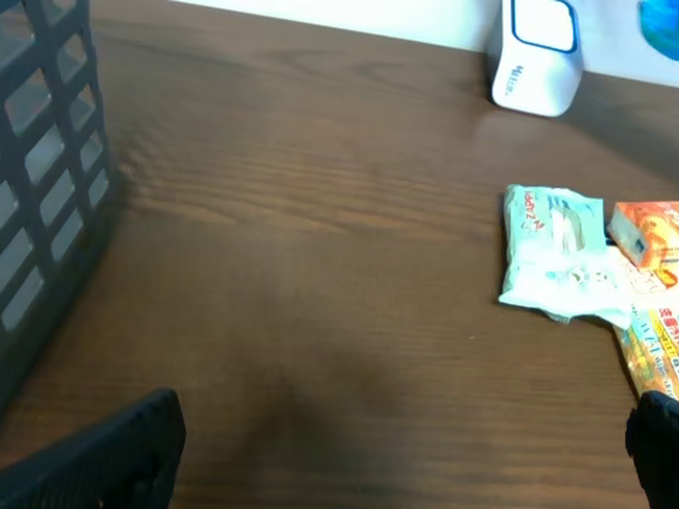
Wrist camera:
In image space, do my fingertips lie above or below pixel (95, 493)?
Above.
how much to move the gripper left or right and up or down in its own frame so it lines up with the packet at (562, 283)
4.0 inches to the right / 2.8 inches down.
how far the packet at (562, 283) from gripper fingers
~8.8 inches.
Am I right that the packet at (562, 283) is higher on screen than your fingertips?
Yes.
